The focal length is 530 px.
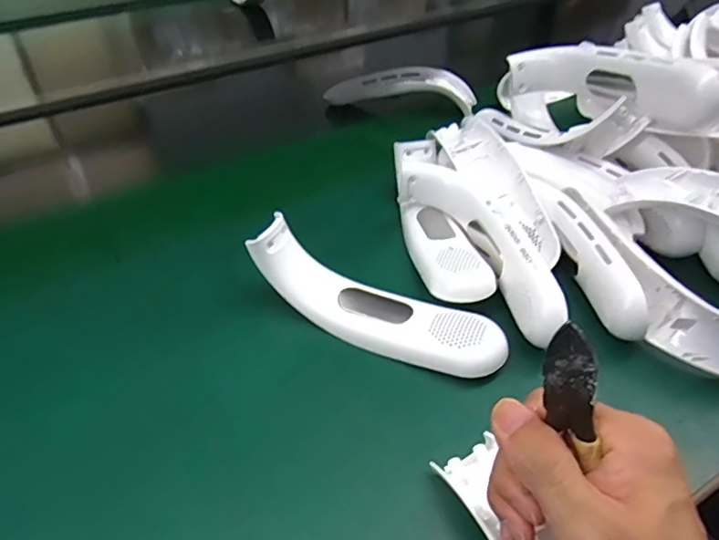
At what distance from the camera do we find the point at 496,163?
47.9cm

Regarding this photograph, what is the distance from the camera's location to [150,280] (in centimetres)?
45.7

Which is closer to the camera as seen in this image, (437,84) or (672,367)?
(672,367)

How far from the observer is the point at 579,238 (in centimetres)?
42.0

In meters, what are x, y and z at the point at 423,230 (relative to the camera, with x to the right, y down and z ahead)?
(0.056, -0.035, 0.461)

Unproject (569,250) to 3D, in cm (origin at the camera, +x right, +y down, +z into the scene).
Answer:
(17.1, -1.6, 42.9)

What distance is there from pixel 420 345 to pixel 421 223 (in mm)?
140

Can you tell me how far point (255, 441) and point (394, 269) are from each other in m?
0.176

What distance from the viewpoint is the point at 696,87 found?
40.0 cm

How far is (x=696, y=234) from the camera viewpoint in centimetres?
42.0

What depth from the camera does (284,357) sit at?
38.8 cm

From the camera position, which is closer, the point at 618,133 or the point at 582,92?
the point at 618,133

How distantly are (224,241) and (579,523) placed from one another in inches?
14.95

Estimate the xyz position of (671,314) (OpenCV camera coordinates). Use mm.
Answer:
(218, 31, 369)

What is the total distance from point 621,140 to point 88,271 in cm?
50.0

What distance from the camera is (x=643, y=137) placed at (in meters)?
0.463

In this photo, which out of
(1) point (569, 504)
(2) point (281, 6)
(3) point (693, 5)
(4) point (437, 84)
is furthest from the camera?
(2) point (281, 6)

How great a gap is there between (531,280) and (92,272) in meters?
0.383

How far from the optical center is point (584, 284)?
1.365ft

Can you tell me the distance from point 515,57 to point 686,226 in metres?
0.233

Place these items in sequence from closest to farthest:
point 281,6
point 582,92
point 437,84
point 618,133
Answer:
point 618,133 < point 582,92 < point 437,84 < point 281,6

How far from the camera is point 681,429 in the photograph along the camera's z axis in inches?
14.01

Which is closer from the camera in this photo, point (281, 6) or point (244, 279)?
point (244, 279)
